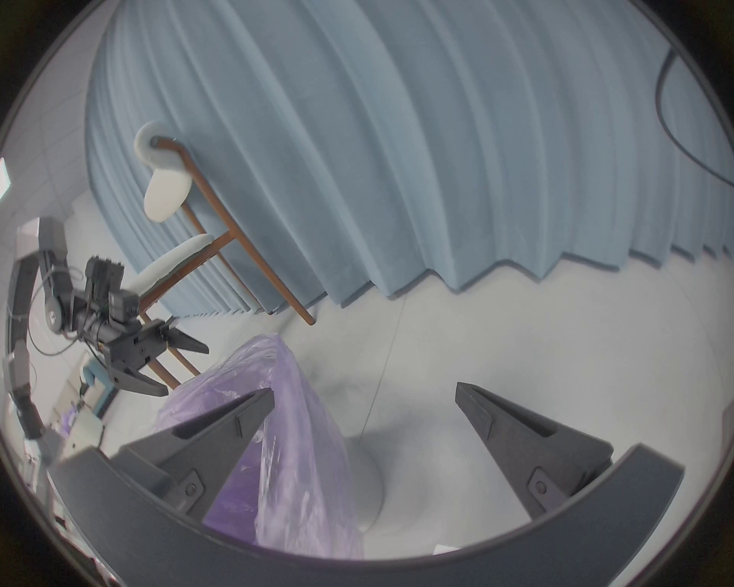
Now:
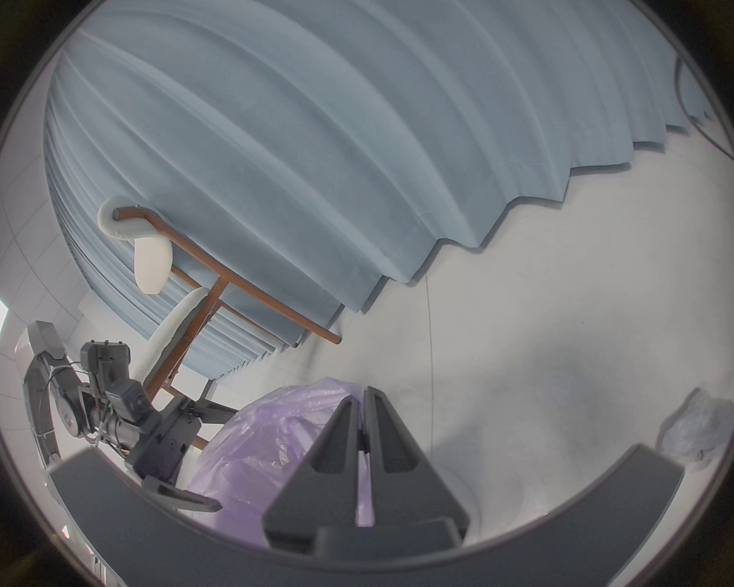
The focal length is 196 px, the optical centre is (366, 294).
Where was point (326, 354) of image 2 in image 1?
[296, 330]
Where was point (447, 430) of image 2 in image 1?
[377, 425]
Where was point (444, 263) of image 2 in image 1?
[425, 290]
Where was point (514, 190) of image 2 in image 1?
[506, 253]
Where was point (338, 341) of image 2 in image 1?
[312, 322]
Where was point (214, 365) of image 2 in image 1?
[184, 304]
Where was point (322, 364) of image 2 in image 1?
[289, 338]
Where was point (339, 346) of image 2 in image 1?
[311, 327]
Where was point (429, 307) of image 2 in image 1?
[398, 322]
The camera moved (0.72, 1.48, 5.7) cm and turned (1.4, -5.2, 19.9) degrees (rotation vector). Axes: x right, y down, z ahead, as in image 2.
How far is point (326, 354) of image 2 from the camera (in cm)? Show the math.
Match in image 1: (296, 330)
Lens distortion: small
With the camera's turn undone = (296, 330) rotated by (-1.4, 5.2, -19.9) degrees = (332, 352)
Parallax in x = 332 - 326 = 6 px, too small to triangulate
Depth ~ 61.6 cm
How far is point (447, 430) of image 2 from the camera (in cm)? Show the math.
Match in image 1: (377, 425)
Lens distortion: too large to triangulate
Depth ~ 24.1 cm
